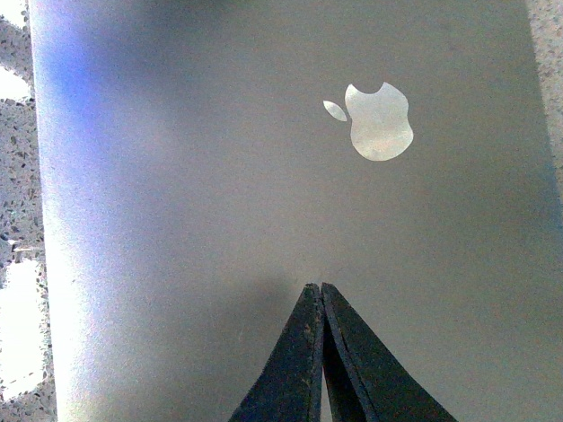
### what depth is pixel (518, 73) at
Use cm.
17.7 centimetres

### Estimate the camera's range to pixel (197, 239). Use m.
0.112 metres

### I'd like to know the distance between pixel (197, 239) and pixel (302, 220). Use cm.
3.7 centimetres

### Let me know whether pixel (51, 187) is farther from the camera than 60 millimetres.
yes

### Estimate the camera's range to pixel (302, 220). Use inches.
5.0 inches

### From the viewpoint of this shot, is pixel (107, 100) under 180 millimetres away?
yes

